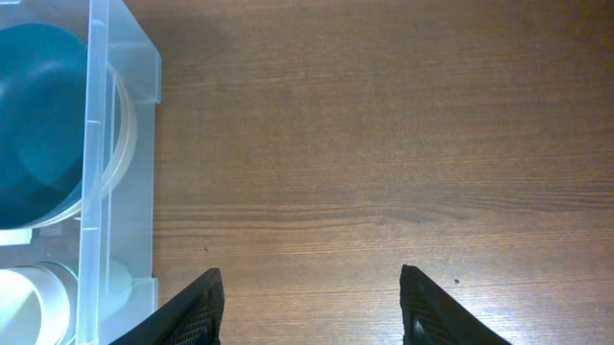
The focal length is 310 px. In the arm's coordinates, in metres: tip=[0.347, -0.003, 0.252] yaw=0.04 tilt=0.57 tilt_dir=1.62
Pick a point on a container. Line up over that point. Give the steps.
Container: pixel (90, 240)
Where the gripper would land: (306, 235)
Gap right in the image ≈ -0.156 m
Gap up in the image ≈ 0.003 m
Image right, in the arm's axes = (cos(yaw), sin(yaw)) = (cos(0.04), sin(0.04)) = (0.999, 0.040)
Image up, in the arm's axes = (-sin(yaw), cos(yaw)) = (-0.040, 0.999)
Move = gap right * image right + gap up * image up = -0.156 * (0.999, 0.040) + 0.003 * (-0.040, 0.999) = (-0.156, -0.003) m
New position = tip + move = (0.347, -0.003) + (-0.156, -0.003) = (0.191, -0.006) m
Distance to move = sqrt((-0.156)^2 + (-0.003)^2) = 0.156 m
Lined up already (within 0.02 m)? 0.156 >= 0.02, so no
